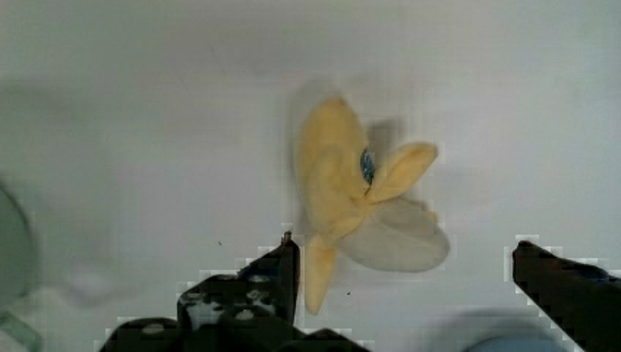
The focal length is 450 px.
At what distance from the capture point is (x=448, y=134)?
10.78 inches

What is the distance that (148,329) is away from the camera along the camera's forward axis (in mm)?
94

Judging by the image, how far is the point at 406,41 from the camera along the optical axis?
278 millimetres

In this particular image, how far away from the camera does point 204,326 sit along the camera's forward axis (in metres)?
0.10

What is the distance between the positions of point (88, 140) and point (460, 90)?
0.742 ft

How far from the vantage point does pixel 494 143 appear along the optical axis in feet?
0.90

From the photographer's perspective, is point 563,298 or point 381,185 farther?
point 381,185

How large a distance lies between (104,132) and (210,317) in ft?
0.67

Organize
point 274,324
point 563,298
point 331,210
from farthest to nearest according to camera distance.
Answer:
point 331,210
point 563,298
point 274,324

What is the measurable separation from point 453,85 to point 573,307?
170mm

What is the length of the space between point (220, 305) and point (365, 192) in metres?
0.15

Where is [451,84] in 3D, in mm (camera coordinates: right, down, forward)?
(82, -53, 276)

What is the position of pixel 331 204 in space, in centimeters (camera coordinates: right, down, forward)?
(0.8, 1.8, 24.7)

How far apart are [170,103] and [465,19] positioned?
0.19 m

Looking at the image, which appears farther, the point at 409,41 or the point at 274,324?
the point at 409,41

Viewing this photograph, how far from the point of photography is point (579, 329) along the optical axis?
0.13 meters

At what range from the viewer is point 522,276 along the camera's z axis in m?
0.15

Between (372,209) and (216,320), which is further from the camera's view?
(372,209)

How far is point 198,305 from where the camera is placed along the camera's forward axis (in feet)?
0.35

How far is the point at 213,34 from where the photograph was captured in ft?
0.88

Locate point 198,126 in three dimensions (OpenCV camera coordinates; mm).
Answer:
(-71, -26, 270)

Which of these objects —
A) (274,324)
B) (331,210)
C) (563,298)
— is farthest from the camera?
(331,210)
